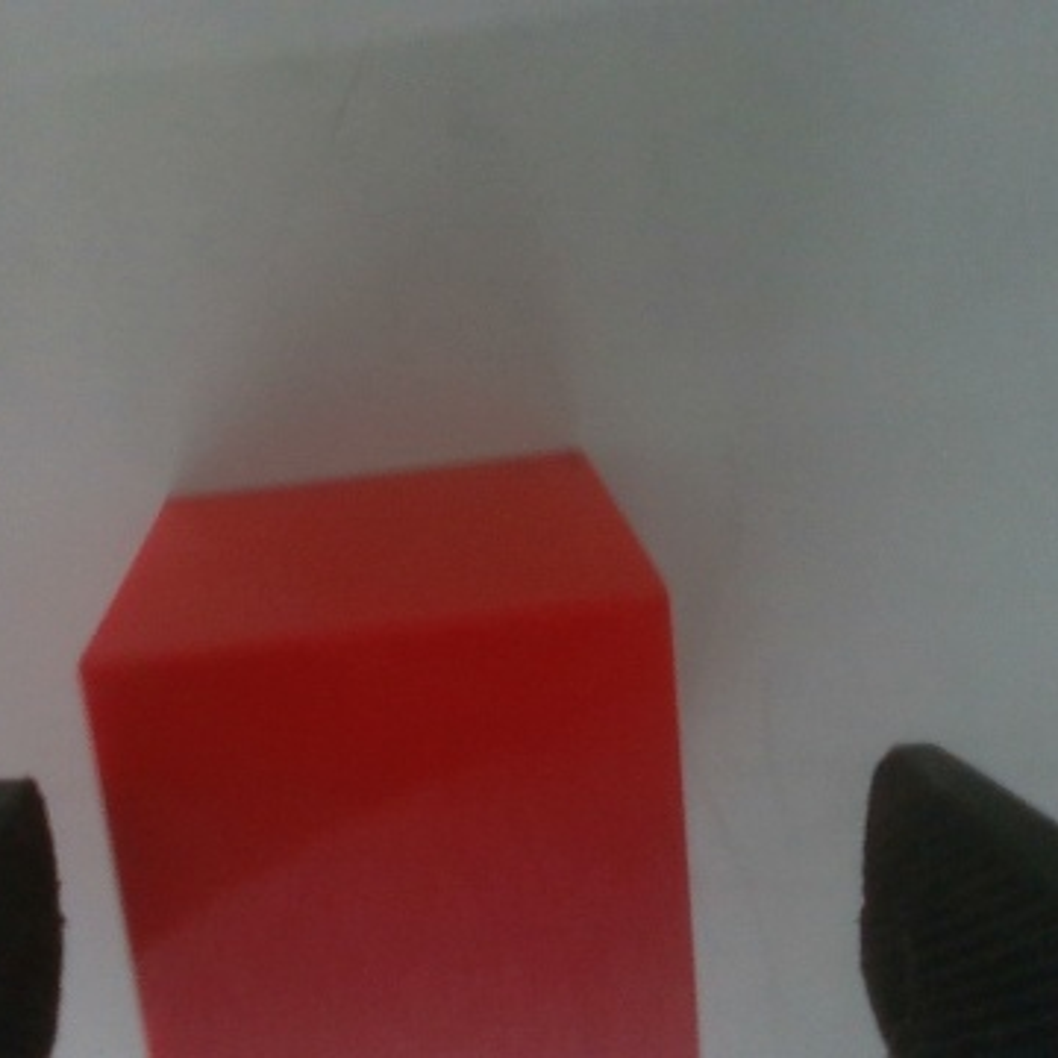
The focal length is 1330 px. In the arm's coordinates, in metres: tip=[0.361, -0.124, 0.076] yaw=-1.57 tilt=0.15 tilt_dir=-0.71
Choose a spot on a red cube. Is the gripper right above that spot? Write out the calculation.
Red cube: pixel (383, 747)
Going straight down, the gripper lands at: (472, 876)
Offset right in the picture ≈ -0.008 m
Offset up in the picture ≈ 0.015 m
Picture right, in the arm's axes = (cos(yaw), sin(yaw)) = (cos(-1.57), sin(-1.57)) = (0.001, -1.000)
Picture up, in the arm's axes = (-sin(yaw), cos(yaw)) = (1.000, 0.001)
Move = offset right · picture right + offset up · picture up = -0.008 · (0.001, -1.000) + 0.015 · (1.000, 0.001) = (0.015, 0.008) m
Goal = tip + move = (0.361, -0.124) + (0.015, 0.008) = (0.376, -0.116) m
Length of the move = √(0.015² + 0.008²) = 0.017 m
Lined up (within 0.02 m)? 0.017 < 0.02, so yes
